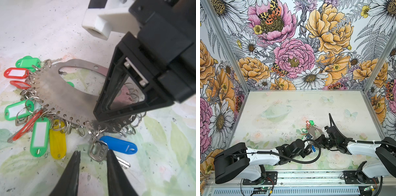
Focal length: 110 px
In camera coordinates, the silver key @ (98, 150) has a depth of 0.15 m.
Of point (129, 139) and point (68, 170), nearest the camera position is point (68, 170).
Between point (107, 168) and the blue tag @ (120, 146), the lens is nearest to point (107, 168).
With point (189, 59) set to zero depth, point (49, 125) sits at 0.10 m.
The distance from the camera to point (119, 141) is 0.14 m.
From where the picture was taken, point (113, 146) is about 0.14 m away.
The silver key @ (98, 150) lies at a distance from the blue tag @ (120, 146) of about 0.03 m.
